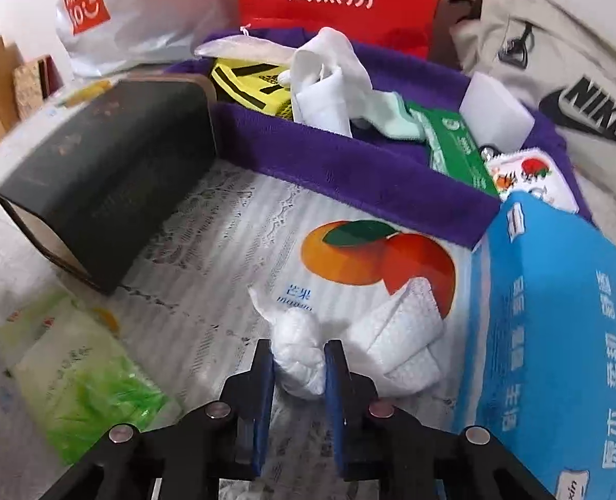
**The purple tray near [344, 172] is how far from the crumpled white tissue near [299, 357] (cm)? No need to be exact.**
10 cm

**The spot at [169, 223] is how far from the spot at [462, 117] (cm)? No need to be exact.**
27 cm

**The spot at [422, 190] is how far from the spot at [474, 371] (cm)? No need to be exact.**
9 cm

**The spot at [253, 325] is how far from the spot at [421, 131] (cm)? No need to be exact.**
19 cm

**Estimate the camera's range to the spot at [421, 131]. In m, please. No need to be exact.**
0.22 m

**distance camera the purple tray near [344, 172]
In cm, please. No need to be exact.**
17 cm

